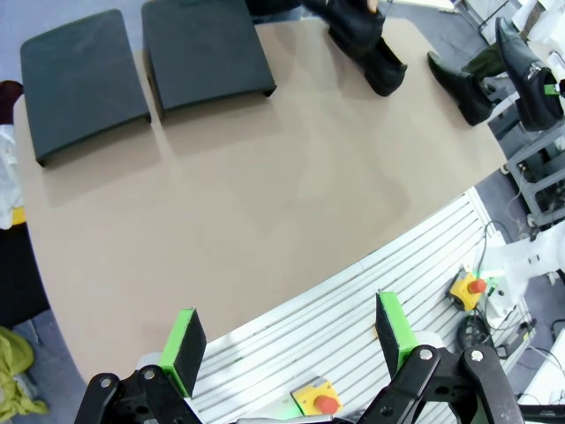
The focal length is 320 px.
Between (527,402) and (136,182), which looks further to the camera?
(527,402)

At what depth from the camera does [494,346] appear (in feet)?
2.491

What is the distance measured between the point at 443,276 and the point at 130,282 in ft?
2.480

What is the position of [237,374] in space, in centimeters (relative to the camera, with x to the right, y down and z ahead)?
(-9.4, 31.2, 58.5)

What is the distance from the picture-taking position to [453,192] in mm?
711

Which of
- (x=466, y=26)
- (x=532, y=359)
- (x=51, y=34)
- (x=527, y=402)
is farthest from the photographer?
(x=466, y=26)

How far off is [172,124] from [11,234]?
754 millimetres

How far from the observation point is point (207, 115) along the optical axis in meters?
0.579

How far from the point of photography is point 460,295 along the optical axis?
729mm

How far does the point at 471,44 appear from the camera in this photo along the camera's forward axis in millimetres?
2805

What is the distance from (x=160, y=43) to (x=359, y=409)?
855mm

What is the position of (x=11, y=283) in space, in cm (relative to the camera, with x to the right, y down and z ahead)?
(-86.4, 21.0, 73.0)

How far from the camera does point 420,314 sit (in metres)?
0.741

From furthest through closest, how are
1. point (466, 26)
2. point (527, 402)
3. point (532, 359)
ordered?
point (466, 26)
point (532, 359)
point (527, 402)

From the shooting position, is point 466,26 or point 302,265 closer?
point 302,265

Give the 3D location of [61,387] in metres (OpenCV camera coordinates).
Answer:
(-0.955, 0.724, 0.991)

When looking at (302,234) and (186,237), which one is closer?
(186,237)

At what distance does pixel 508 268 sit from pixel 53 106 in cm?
110.3

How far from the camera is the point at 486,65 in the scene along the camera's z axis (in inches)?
86.84

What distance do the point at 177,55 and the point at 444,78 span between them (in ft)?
2.454

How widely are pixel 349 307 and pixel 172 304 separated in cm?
39.7

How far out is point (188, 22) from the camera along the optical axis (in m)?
0.512

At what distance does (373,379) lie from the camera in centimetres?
65.7
